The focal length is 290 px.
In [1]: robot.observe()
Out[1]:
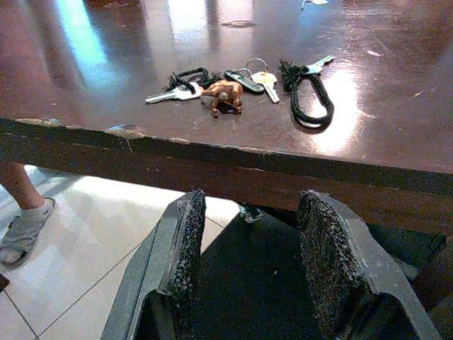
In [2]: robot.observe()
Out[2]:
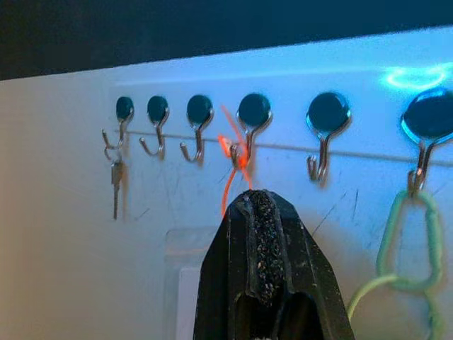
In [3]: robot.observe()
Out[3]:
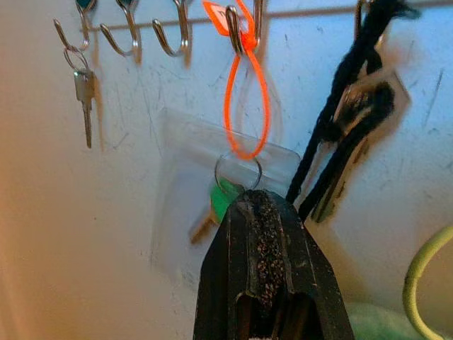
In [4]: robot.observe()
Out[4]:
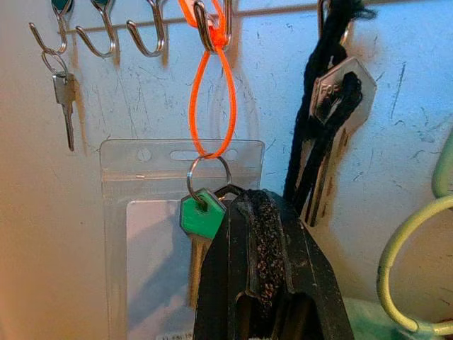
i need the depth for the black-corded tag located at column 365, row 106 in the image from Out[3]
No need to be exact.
about 0.08 m
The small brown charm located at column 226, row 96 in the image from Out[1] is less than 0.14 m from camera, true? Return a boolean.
false
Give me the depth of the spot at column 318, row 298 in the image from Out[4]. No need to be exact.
about 0.07 m
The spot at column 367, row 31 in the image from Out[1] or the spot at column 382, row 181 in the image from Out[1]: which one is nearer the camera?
the spot at column 382, row 181 in the image from Out[1]
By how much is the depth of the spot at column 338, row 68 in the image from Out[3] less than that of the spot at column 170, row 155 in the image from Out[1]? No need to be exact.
0.13 m
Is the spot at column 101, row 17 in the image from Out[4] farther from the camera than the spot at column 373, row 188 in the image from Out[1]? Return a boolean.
false
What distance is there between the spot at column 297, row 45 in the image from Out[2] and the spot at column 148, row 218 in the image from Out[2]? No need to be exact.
about 0.14 m
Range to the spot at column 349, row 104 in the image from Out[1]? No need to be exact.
about 0.22 m
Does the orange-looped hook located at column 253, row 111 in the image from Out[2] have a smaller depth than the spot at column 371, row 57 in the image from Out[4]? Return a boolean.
false
